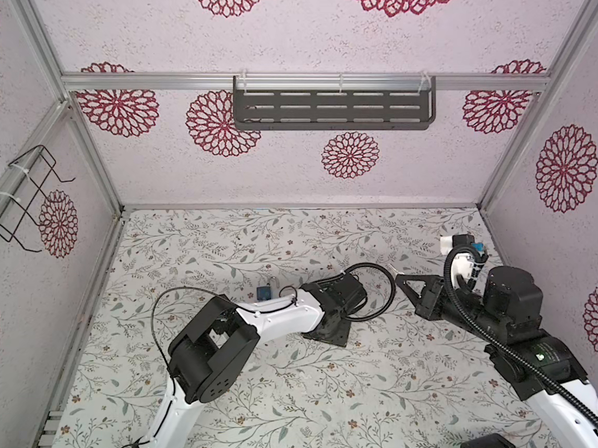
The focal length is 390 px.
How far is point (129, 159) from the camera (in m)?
1.134
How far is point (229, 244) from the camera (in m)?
1.138
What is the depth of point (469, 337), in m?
0.953
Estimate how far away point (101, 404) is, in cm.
85.3
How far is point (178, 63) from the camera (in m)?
0.928
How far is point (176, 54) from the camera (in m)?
0.908
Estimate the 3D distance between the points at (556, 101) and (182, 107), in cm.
94.1
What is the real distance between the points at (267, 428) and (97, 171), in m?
0.855
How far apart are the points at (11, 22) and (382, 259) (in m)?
1.030
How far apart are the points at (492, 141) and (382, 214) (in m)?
0.367
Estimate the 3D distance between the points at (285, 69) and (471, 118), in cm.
52.5
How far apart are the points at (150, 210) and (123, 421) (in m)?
0.637
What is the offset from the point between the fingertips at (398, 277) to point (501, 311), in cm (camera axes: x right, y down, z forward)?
9.3, 3.2, -17.1
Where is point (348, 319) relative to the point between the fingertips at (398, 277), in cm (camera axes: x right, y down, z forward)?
-6.6, 10.9, 15.6
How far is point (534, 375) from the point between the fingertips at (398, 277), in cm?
26.9
